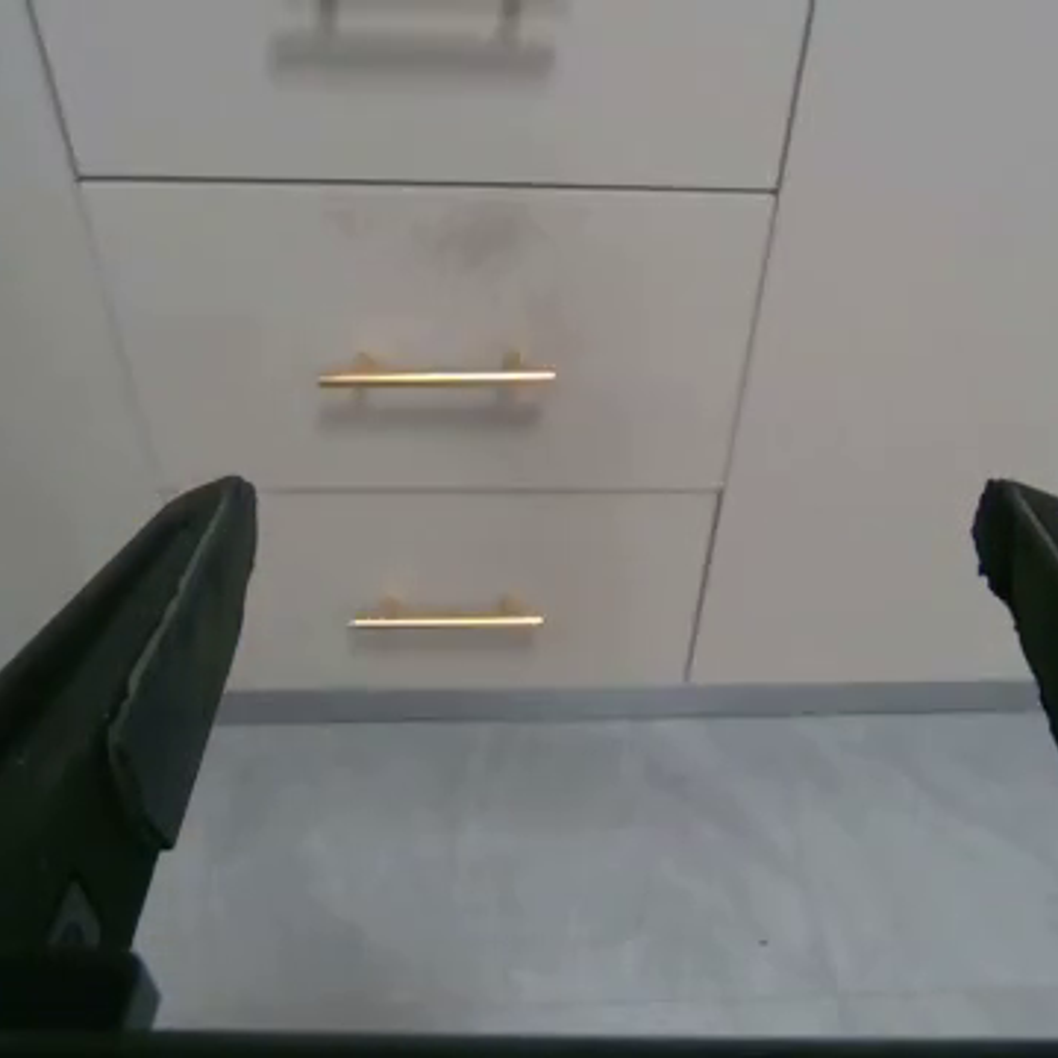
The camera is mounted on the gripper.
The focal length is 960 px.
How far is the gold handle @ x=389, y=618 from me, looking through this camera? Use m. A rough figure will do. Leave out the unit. 0.82
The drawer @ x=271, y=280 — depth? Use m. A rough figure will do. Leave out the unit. 0.61
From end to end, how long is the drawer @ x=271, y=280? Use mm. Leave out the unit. 415
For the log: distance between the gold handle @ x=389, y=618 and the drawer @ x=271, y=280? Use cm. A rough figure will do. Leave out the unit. 32
